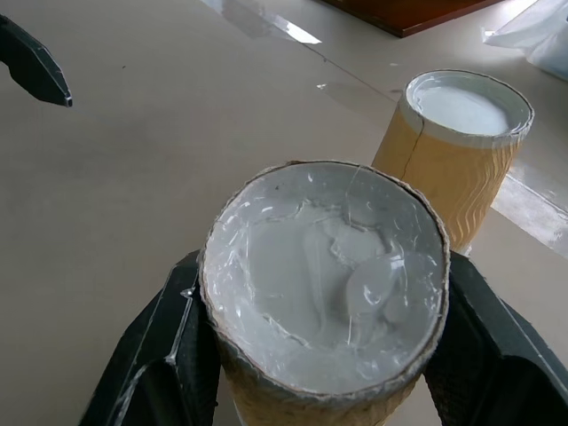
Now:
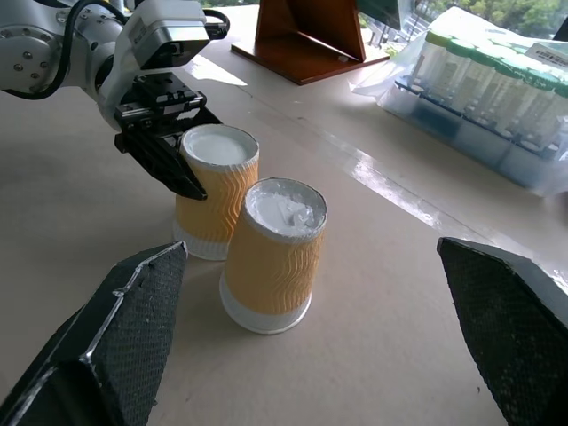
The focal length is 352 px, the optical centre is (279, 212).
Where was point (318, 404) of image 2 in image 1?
out of view
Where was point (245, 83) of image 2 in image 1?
[318, 40]
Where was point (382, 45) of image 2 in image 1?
out of view
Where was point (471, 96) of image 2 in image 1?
out of view
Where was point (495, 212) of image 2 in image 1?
out of view
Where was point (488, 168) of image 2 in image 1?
out of view
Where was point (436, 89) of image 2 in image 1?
out of view
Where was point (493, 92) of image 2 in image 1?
out of view
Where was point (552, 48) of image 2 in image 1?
out of view
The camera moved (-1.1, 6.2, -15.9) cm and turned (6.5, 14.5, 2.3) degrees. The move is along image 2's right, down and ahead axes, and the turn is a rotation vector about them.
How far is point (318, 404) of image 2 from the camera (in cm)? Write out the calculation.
Match in image 1: out of view, so can't triangulate
Depth by eye ≈ 23.0 cm
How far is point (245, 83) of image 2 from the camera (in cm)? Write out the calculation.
Match in image 1: (318, 40)
Lens distortion: small
Without the rotation = (318, 40) rotated by (-6.5, -14.5, -2.3) degrees = (223, 87)
Disparity in x = 223 - 245 = -22 px
Pixels from centre = 223 - 279 = -56 px
Depth = (focal length * move right - pixels from centre * move ahead) / disparity = (352 * (-1.1) - (-56) * (-15.9)) / (-22) = (-387.2 - 890.4) / (-22) = -1277.6 / (-22) = 58.1 cm
